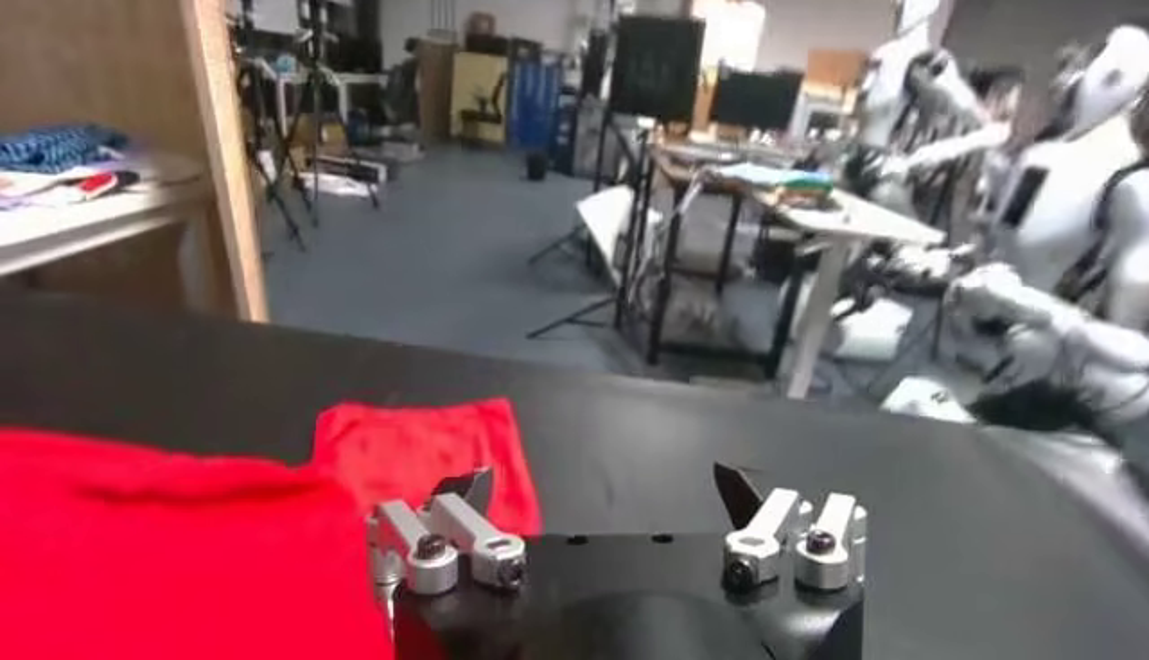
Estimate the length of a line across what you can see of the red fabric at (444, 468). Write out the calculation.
Actual span: about 13.2 cm
Edges: (320, 468), (526, 468)
Span in pixels = 526 - 320 = 206 px
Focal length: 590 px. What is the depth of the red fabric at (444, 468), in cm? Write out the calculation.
Distance = focal length * actual span / span in pixels = 590 * 13.2 / 206 = 37.8 cm
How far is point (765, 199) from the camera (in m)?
1.50
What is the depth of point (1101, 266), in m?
1.36
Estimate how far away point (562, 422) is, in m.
0.48
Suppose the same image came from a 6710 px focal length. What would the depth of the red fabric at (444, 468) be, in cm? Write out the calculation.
Distance = focal length * actual span / span in pixels = 6710 * 13.2 / 206 = 430.0 cm
